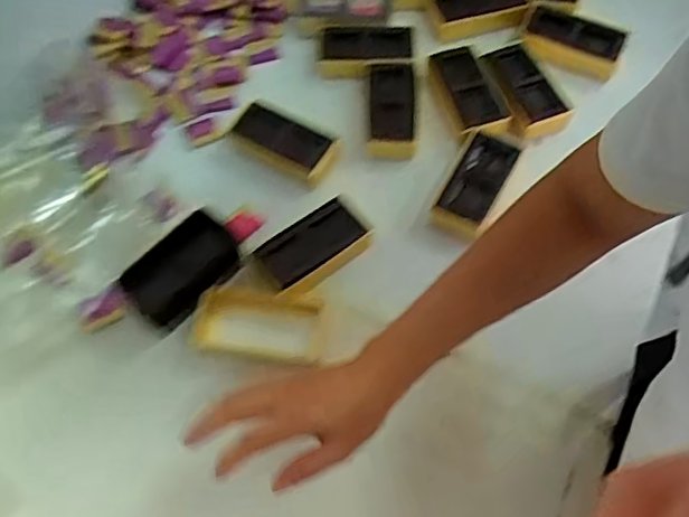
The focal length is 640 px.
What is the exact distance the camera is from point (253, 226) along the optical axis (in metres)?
0.655

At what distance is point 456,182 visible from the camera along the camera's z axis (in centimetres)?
65.4

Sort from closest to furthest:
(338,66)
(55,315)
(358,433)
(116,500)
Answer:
(358,433), (116,500), (55,315), (338,66)

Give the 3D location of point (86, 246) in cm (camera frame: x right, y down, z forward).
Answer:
(-26.5, -1.2, 65.4)

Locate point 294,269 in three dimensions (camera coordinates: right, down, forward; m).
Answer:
(-0.047, 0.010, 0.605)

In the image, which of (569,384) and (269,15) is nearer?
(569,384)

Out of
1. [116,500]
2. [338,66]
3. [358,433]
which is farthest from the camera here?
[338,66]

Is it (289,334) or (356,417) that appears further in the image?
(289,334)

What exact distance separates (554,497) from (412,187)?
31.7cm

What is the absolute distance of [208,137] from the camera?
717 mm

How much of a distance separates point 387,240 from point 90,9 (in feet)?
2.535

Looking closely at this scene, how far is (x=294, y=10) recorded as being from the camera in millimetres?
786

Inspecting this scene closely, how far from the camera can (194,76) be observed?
0.762 meters

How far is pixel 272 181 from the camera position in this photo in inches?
26.23

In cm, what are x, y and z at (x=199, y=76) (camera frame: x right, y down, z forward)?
(-17.3, -21.7, 75.9)

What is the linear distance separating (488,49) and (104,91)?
438 mm

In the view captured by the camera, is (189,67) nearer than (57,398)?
No

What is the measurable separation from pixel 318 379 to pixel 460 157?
324mm

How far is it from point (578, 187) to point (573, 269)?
6.1 cm

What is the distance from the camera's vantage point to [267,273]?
23.76 inches

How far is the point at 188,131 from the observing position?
71.7 centimetres

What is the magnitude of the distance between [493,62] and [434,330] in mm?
377

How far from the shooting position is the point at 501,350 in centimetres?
58.6
